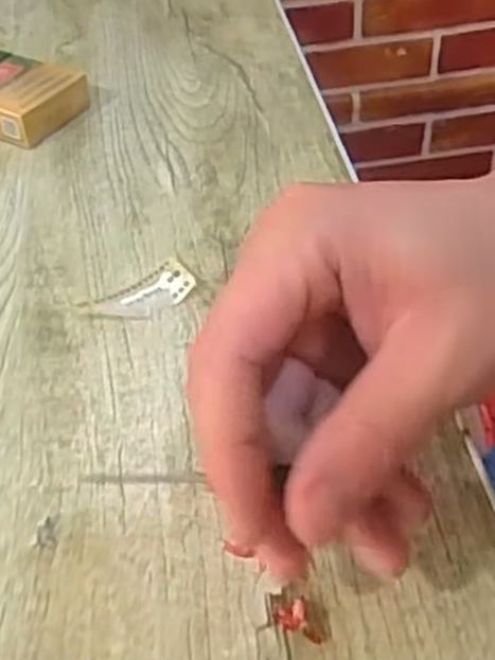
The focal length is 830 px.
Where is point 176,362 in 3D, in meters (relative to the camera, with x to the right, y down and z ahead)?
(-0.030, 0.012, 0.348)

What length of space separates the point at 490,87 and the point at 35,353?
1.00m

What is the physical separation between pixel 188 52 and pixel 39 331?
0.849 feet

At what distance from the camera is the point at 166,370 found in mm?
346

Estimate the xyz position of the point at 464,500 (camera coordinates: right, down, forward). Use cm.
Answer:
(7.2, 5.5, 30.1)

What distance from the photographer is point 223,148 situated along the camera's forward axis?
0.45m

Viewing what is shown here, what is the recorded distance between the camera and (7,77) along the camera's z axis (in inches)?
18.50

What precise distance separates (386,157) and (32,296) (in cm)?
94.0

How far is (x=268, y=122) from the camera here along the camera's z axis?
0.47 metres

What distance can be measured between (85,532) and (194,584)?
0.136 feet

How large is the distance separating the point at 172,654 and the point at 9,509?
0.255 ft

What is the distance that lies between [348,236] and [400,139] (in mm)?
1032

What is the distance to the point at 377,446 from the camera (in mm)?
225

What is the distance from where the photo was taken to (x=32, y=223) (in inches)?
16.28

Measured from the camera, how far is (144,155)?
1.480 ft

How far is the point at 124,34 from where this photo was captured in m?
0.56

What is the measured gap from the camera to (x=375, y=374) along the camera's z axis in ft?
0.76

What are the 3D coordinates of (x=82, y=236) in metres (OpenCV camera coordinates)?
(-0.082, -0.046, 0.406)
